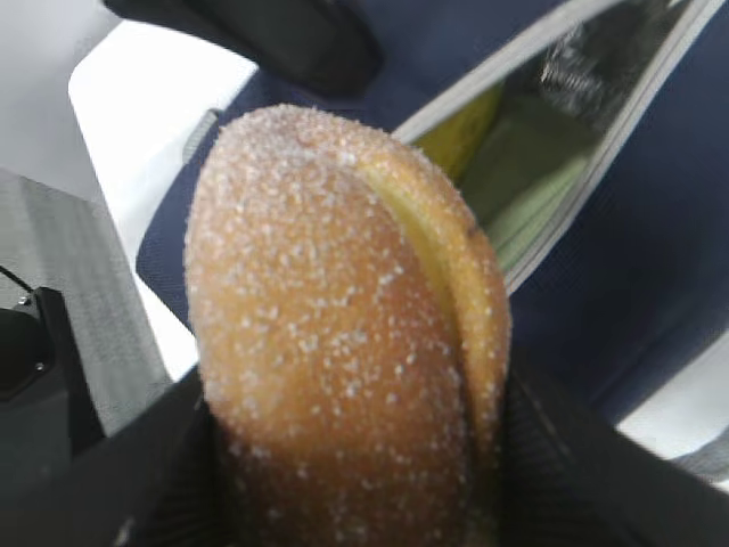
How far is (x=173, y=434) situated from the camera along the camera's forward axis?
0.079 m

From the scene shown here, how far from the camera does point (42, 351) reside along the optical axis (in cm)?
43.8

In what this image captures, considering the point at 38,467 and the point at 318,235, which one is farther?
the point at 38,467

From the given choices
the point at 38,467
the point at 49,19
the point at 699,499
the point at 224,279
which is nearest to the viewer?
the point at 699,499

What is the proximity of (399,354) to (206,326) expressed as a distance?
0.030 metres

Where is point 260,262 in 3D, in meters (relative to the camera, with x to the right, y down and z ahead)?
(-0.016, 0.001, 0.083)

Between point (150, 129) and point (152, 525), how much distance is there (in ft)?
1.870

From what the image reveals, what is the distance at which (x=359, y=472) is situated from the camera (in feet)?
0.264

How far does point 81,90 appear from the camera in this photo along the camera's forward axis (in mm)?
643

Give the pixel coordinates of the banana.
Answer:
(466,138)

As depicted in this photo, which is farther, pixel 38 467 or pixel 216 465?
pixel 38 467

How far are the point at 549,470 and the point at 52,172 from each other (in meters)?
0.808

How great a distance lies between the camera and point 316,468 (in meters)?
0.080

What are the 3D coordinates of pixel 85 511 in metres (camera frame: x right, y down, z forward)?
(-0.031, 0.028, 0.061)

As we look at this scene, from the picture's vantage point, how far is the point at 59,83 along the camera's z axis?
0.681 meters

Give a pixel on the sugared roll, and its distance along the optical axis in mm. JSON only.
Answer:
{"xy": [329, 320], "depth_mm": 79}

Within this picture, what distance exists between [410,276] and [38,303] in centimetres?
46.5

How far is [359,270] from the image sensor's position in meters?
0.081

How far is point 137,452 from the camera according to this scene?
75 mm
